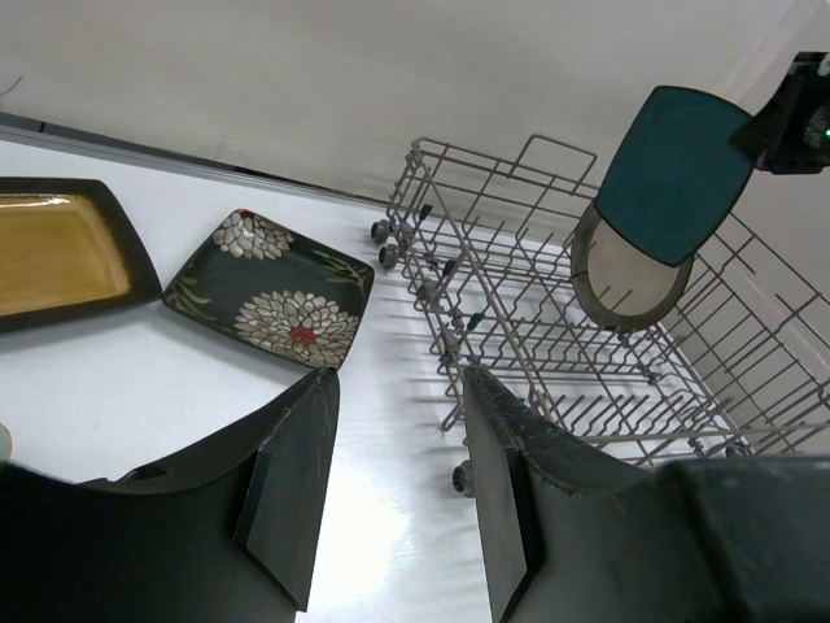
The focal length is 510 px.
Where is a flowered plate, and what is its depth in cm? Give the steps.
Pixel: (272, 288)
Endpoints: (194, 253), (357, 327)
Size in the image = √((357 − 194)² + (327 − 253)²) = 179 px
Actual size ≈ 19.1 cm
Distance = focal length × actual size / size in the image = 510 × 19.1 / 179 = 54.4 cm
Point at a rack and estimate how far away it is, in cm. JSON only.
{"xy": [721, 379], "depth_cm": 87.6}
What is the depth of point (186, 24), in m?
0.575
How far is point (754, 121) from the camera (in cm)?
49.7
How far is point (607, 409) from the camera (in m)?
0.617
